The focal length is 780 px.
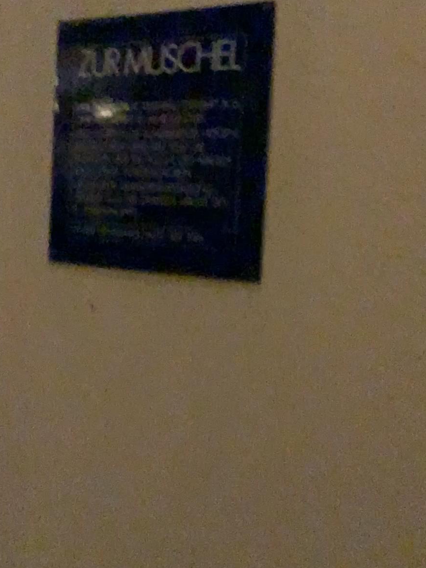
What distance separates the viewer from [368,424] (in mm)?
732

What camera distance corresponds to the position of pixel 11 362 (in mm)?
955

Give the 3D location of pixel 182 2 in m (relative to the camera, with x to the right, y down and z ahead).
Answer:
(-0.03, -0.30, 0.80)

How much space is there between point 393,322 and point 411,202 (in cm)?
11

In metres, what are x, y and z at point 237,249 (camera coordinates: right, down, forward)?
(0.02, -0.03, 0.79)

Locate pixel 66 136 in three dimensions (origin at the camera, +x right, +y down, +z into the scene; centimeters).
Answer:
(-17, -17, 89)

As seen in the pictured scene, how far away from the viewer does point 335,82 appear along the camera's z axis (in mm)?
730

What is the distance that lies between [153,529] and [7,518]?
0.22 m

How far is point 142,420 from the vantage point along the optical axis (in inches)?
33.9

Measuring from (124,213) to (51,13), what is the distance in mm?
259

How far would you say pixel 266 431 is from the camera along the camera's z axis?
30.9 inches

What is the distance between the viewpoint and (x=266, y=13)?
2.49 feet

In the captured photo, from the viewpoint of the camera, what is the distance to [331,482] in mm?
752

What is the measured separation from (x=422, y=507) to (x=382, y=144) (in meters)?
0.33

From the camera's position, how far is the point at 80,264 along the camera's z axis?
2.93ft

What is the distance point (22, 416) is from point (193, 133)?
403 mm

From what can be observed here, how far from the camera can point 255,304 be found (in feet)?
2.57
